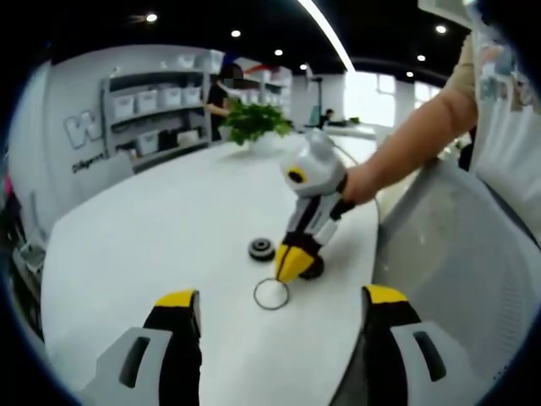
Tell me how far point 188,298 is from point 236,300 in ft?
0.470

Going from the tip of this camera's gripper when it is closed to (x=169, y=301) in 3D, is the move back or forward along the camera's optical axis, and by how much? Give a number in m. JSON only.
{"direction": "back", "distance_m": 0.033}

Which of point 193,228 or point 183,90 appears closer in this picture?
point 193,228

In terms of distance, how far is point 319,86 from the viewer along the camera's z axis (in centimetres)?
179.8

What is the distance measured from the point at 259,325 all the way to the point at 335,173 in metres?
0.210

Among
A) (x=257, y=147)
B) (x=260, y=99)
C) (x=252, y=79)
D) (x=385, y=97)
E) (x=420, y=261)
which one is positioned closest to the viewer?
(x=420, y=261)

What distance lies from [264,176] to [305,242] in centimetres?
44.9

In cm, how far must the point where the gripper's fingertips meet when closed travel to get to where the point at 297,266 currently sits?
9.4

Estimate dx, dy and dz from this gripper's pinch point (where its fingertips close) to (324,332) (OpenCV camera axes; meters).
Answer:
(0.052, 0.089, 0.054)

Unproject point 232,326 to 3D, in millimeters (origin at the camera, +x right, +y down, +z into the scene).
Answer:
(-55, 144, 180)

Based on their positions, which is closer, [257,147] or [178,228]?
[178,228]

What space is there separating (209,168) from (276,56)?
4677 mm

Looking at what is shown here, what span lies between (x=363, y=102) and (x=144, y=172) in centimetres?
502.1

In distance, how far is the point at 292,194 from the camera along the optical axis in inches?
19.29

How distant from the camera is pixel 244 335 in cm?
17.0

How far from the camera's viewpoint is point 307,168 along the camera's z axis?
0.215m

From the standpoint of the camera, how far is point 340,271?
0.252 metres

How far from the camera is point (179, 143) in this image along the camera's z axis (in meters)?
2.057

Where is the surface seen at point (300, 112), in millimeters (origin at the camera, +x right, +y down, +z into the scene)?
(663, -2719, 4623)

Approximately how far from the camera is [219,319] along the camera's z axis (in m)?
0.187

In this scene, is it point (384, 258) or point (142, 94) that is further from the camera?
point (142, 94)

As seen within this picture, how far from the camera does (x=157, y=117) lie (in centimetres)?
194.9

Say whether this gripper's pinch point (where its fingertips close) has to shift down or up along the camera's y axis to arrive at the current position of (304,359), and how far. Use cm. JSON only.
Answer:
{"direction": "down", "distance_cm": 10.5}

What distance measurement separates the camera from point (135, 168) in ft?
6.082

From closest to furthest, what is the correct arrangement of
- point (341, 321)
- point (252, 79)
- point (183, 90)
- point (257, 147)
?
point (341, 321) < point (257, 147) < point (183, 90) < point (252, 79)

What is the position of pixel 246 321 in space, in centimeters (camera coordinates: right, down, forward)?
(-3.8, 14.0, 18.7)

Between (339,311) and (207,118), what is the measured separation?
8.197 ft
